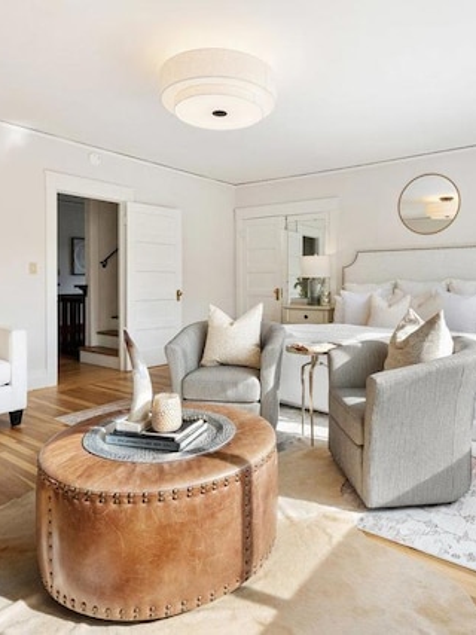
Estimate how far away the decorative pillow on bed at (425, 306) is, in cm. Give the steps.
Edge pixels: (415, 312), (441, 295)
Physical size ≈ 29.7 cm
Size in pixels = √((441 - 415)² + (312 - 295)²) = 31 px
Focal length ≈ 470 px
Depth = focal length × physical size / size in pixels = 470 × 29.7 / 31 = 450.3 cm
